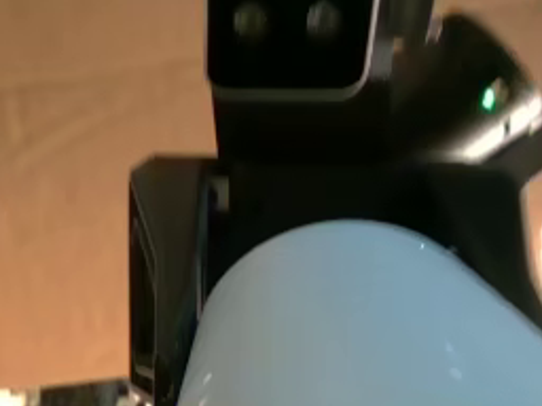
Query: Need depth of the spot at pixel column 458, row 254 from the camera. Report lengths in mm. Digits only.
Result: 158
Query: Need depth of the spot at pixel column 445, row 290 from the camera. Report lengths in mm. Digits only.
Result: 107
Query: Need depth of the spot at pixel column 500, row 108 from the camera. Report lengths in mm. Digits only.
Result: 266
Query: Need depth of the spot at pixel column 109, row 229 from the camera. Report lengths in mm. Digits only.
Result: 848
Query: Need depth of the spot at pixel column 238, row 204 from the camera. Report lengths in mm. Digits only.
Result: 190
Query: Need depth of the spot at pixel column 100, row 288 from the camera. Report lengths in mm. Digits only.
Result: 871
